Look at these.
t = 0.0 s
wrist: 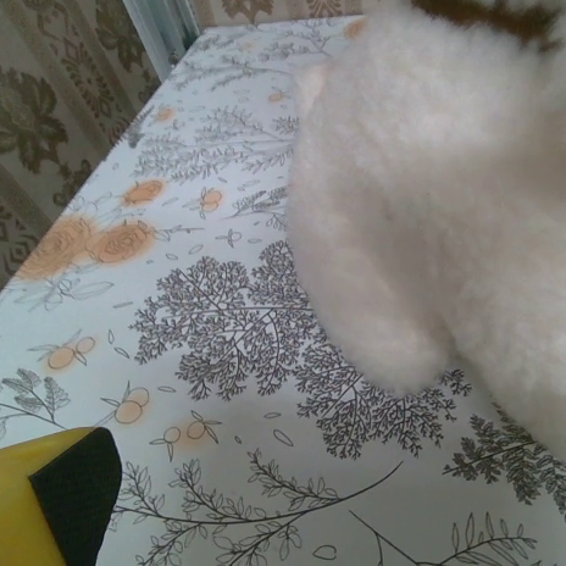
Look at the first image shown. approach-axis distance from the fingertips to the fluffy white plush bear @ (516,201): 14 mm
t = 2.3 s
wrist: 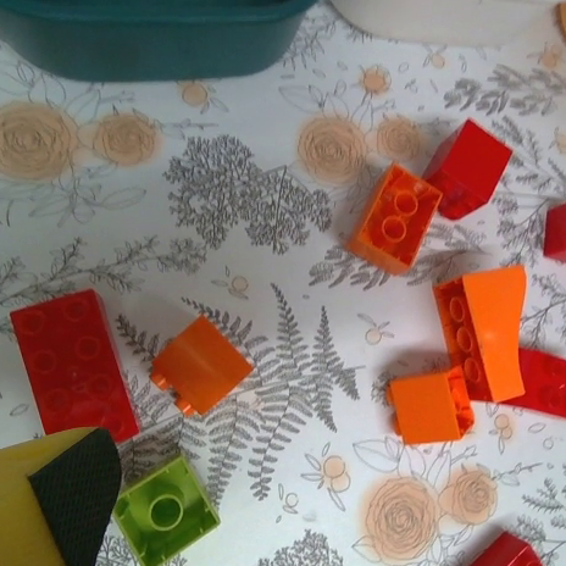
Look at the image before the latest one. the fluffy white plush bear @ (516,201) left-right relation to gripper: right
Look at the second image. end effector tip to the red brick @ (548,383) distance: 193 mm
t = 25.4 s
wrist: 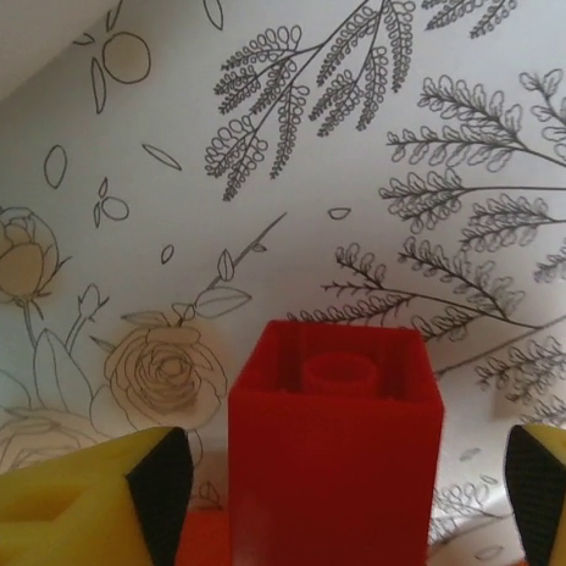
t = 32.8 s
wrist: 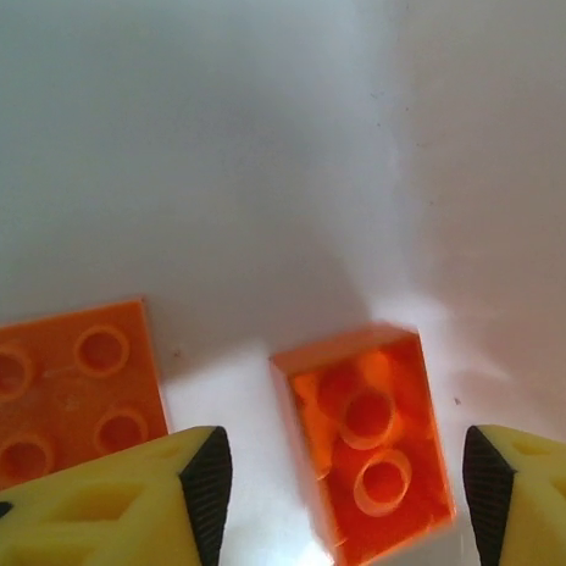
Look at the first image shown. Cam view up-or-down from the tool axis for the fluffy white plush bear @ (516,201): up
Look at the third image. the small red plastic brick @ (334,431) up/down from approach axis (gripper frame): up 21 mm
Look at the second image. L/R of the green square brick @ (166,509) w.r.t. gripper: left
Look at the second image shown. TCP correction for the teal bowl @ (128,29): left 84 mm; up 77 mm
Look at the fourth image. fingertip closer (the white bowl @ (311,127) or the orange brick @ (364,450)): the orange brick
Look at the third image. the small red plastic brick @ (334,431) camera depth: 69 mm
